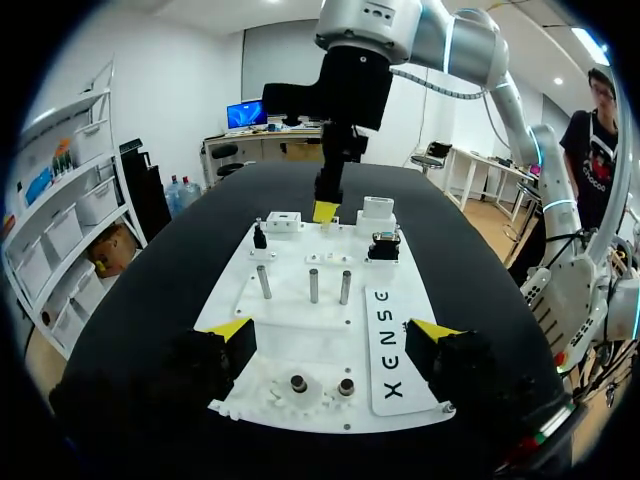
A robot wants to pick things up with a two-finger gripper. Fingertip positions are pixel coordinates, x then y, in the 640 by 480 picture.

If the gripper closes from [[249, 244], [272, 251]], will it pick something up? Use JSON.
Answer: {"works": true}

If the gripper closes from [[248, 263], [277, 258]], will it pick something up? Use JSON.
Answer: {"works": false, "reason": "misses"}

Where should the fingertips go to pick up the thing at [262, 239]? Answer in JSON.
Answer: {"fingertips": [[247, 248], [274, 244]]}

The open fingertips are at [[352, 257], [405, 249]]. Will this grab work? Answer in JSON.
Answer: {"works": true}

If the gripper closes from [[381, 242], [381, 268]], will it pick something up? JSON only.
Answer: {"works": true}

